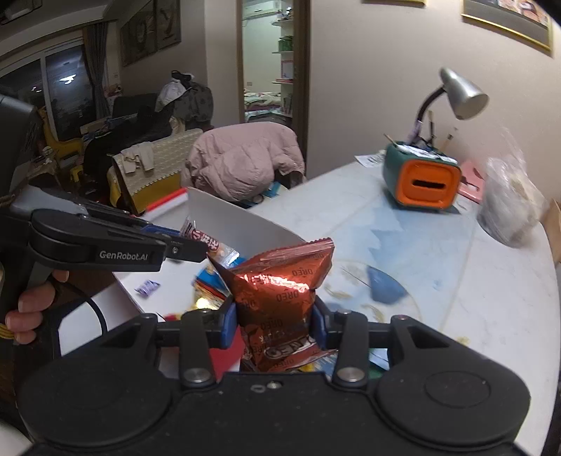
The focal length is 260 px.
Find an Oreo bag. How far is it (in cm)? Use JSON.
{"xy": [281, 291], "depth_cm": 12.1}
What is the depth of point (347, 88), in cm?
104.5
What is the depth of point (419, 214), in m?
0.597
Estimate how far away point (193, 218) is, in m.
0.511
